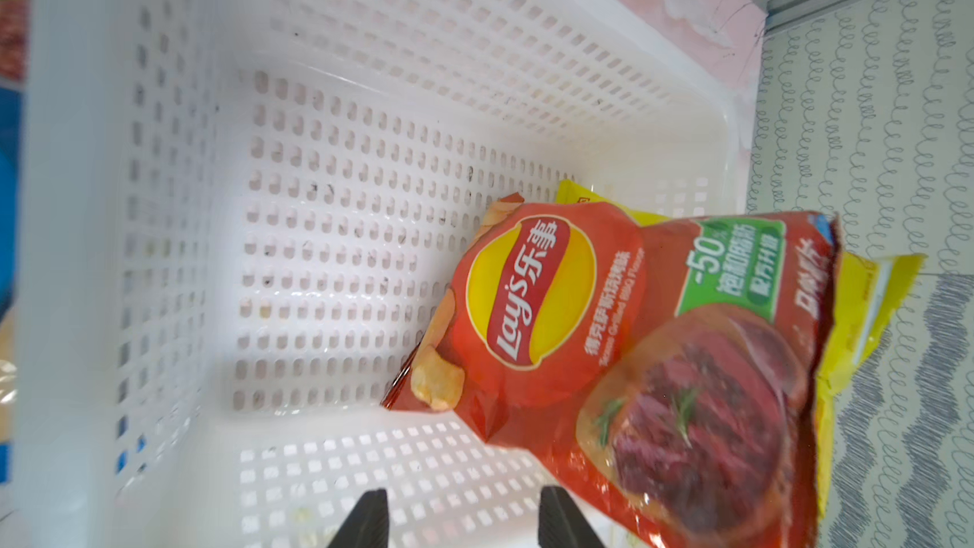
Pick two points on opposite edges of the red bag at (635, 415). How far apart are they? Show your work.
True size: about 20.8 cm
Endpoints: (387, 396), (812, 430)
Apparent size = sqrt((812 - 387)^2 + (430 - 396)^2) = 426 px
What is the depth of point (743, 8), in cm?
47.6
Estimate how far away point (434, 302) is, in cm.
26.8
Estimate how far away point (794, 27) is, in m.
0.54
